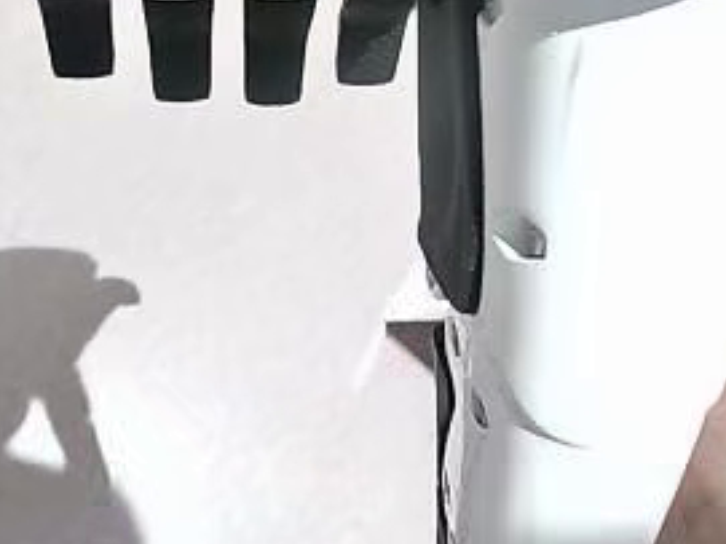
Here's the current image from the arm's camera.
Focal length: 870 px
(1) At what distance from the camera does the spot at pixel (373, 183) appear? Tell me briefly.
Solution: 66.7 cm from the camera.
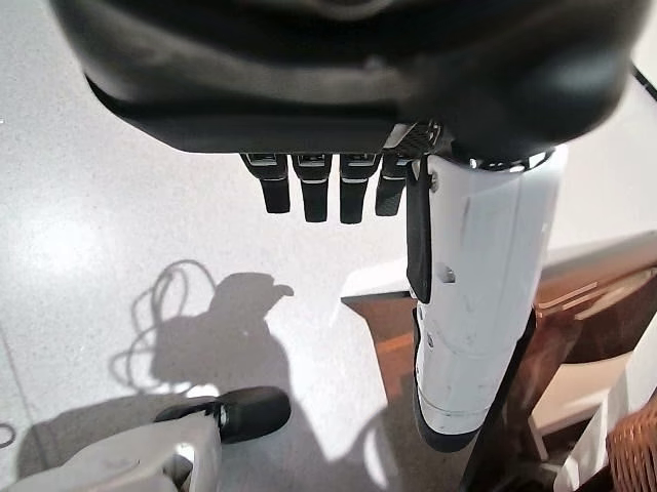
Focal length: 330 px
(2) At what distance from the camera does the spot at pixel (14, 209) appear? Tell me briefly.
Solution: 48.6 cm from the camera.
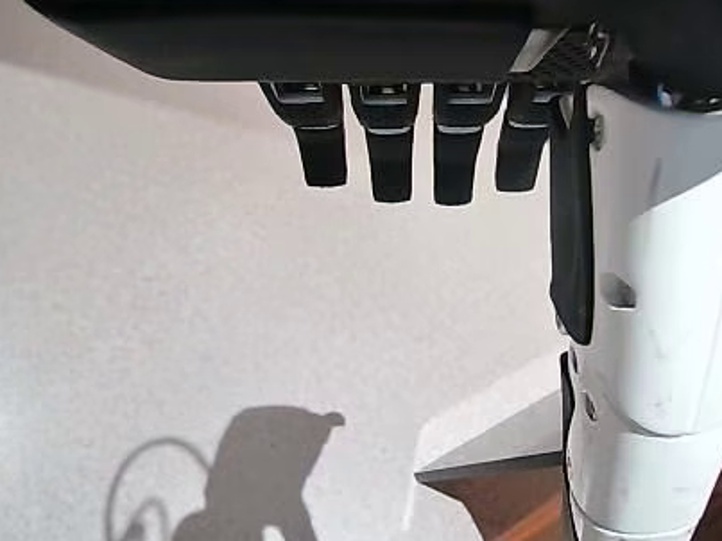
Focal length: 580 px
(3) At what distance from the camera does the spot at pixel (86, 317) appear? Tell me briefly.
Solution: 66.0 cm from the camera.
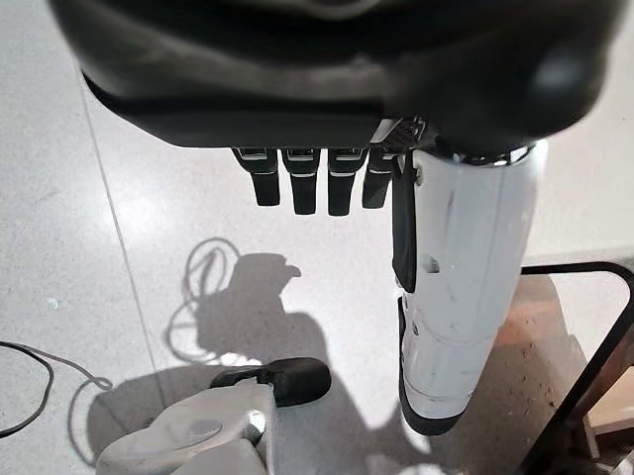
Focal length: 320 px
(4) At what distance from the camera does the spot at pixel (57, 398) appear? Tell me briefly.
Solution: 44.8 cm from the camera.
